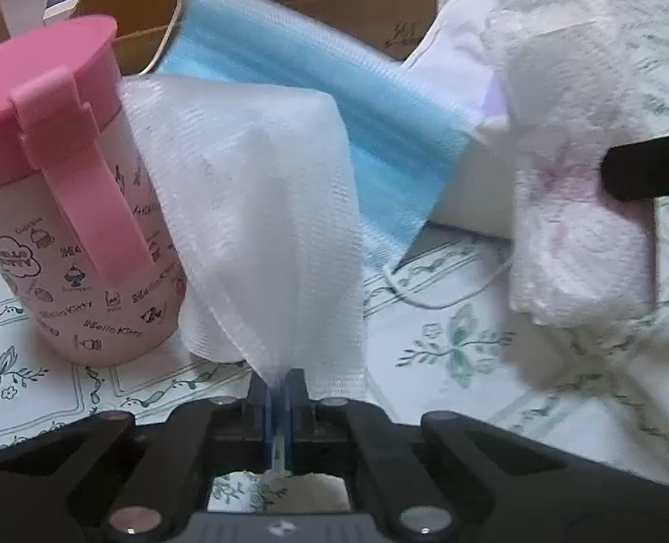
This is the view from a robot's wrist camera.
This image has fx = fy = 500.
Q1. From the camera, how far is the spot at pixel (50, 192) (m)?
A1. Somewhere near 0.144 m.

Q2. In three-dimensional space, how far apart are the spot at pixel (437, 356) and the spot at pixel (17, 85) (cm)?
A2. Around 19.0 cm.

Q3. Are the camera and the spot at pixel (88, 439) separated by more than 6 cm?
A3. yes

